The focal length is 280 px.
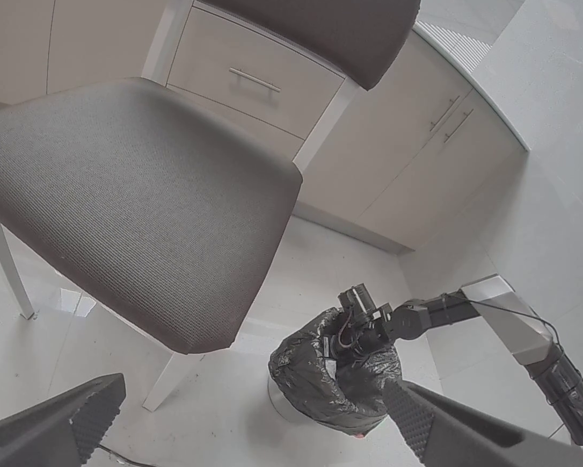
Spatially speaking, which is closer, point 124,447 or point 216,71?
point 124,447

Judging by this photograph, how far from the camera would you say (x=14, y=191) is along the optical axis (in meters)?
0.16

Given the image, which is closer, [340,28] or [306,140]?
[340,28]

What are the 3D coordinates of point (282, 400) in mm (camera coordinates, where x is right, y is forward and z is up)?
(-13, 632, -416)

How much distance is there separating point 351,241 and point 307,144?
886mm

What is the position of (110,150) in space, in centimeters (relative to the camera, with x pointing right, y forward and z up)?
(-18.6, 24.8, 9.0)

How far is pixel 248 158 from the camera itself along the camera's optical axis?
0.39 metres

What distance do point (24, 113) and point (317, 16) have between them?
0.40 meters

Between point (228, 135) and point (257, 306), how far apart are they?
1.725 ft

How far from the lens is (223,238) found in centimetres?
25.9

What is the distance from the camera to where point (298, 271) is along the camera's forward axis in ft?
3.19

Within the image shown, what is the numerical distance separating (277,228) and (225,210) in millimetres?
69

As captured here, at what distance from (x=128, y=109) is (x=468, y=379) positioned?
1.29 metres

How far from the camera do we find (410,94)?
0.78 meters

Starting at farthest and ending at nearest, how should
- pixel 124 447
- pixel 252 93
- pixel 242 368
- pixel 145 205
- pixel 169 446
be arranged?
pixel 252 93
pixel 242 368
pixel 169 446
pixel 124 447
pixel 145 205

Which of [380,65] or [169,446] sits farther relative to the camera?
[169,446]

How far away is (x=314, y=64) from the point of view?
702mm

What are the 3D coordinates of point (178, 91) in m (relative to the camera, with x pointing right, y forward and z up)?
(-0.310, 0.701, 0.411)

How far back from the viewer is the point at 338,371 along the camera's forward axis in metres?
0.49

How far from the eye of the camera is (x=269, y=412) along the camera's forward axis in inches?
23.36

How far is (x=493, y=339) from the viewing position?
34.78 inches

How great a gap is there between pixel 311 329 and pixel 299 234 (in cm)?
62.0

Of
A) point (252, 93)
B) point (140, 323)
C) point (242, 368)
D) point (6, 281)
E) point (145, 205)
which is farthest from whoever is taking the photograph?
point (252, 93)
